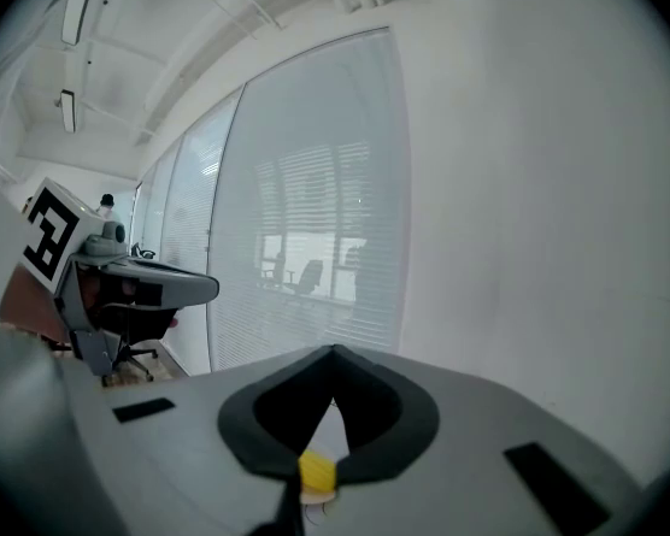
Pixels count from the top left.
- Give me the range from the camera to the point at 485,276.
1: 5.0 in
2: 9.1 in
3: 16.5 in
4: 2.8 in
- 3: 16.5 in
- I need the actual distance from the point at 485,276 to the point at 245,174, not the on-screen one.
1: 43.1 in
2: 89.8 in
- 1: 43.1 in
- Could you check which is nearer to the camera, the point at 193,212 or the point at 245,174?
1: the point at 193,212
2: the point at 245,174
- 2: the point at 245,174
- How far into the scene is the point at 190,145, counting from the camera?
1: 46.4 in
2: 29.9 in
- 1: 46.4 in
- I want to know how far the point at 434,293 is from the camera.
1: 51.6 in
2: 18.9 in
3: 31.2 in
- 2: 18.9 in
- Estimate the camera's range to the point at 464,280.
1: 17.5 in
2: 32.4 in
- 1: 17.5 in
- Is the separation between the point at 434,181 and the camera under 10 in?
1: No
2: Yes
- 1: No
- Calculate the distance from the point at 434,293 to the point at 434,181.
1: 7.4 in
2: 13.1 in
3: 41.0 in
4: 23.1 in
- 2: 13.1 in
